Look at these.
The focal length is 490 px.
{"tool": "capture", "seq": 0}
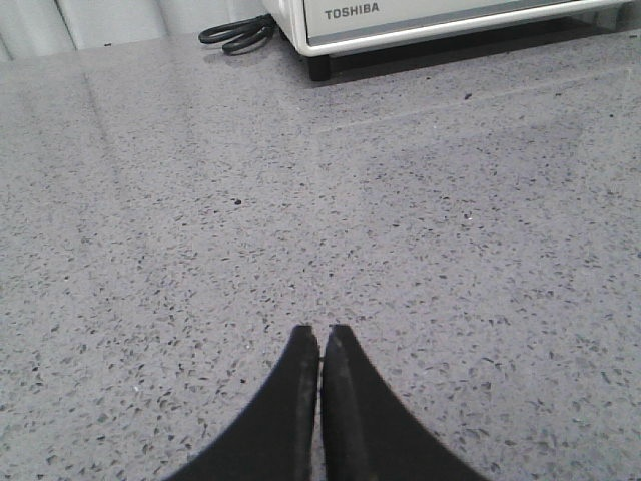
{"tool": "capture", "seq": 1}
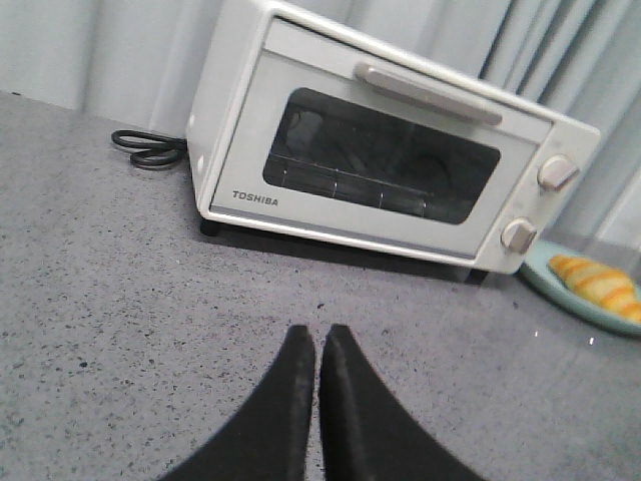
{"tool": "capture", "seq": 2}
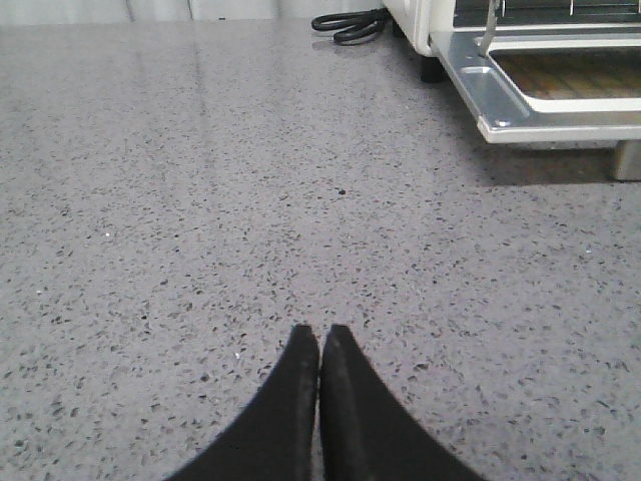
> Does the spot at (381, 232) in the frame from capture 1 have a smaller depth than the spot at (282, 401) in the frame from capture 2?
no
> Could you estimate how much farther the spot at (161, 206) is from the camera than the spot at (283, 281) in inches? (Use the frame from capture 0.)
2.5
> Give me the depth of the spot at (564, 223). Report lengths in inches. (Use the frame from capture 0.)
8.6
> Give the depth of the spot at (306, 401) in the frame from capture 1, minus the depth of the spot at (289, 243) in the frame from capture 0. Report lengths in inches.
-5.9
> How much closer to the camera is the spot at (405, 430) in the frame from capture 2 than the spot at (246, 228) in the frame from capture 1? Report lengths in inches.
15.7
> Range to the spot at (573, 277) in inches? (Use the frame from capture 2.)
8.0
